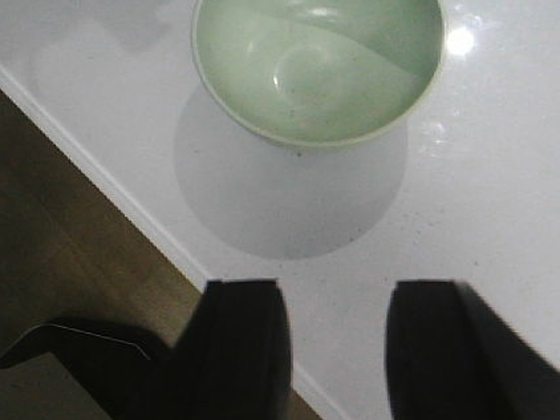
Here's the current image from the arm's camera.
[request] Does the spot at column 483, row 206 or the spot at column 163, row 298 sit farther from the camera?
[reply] the spot at column 163, row 298
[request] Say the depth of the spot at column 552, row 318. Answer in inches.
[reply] 13.7 inches
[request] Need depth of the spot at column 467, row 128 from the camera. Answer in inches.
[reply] 15.0 inches
